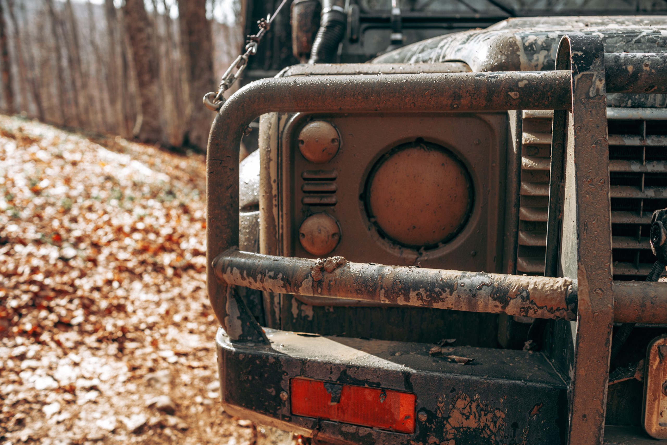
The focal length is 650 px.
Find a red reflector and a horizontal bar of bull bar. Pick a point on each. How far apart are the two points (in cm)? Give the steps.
Red reflector: pixel (354, 405), depth ≈ 100.1 cm
Horizontal bar of bull bar: pixel (400, 284), depth ≈ 90.2 cm
Difference across the image ≈ 20.4 cm
Depth difference = 100.1 - 90.2 = 9.9 cm
Total distance = √(difference across the image² + depth difference²) = √(20.4² + 9.9²) = 22.7 cm
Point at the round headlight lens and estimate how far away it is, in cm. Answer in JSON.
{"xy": [419, 194], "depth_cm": 109.0}
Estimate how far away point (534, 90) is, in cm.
88.6
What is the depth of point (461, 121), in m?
1.089
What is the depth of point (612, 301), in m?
0.813
